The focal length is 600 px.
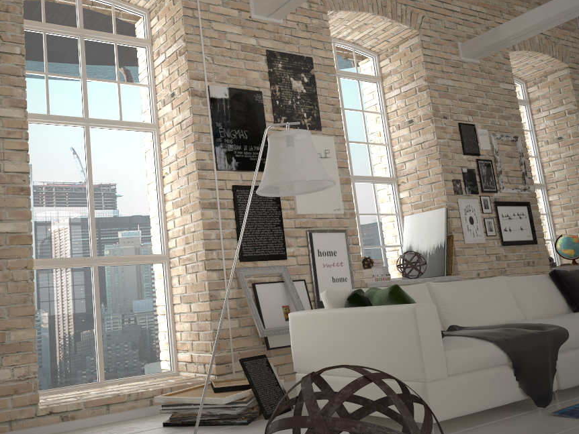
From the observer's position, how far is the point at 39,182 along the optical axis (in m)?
4.87

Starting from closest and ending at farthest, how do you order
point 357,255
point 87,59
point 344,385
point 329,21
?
point 344,385, point 87,59, point 357,255, point 329,21

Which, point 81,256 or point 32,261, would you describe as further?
point 81,256

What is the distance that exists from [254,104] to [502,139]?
3.78m

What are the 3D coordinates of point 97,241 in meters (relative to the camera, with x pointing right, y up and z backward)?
(-1.69, -0.22, -5.11)

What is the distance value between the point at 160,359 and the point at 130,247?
104 cm

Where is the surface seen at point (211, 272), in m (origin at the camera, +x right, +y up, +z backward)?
(-0.65, -0.47, -4.99)

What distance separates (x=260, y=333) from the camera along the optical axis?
486cm

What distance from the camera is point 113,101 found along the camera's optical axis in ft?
17.8

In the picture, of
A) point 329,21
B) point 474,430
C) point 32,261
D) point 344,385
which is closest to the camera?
point 474,430

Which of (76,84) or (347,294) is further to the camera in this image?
(76,84)

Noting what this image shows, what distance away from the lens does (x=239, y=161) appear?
210 inches

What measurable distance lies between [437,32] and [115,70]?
161 inches

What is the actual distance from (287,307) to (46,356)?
207cm

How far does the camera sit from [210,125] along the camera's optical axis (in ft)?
17.1

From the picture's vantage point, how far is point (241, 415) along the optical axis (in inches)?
154

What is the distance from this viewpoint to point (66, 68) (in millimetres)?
5192

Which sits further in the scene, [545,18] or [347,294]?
[545,18]

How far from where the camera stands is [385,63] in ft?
25.4

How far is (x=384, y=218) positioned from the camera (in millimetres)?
7421

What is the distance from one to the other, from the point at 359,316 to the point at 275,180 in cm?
96

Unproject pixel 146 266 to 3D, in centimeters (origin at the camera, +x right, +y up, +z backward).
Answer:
(-130, -46, -537)

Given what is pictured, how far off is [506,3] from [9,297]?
25.0ft
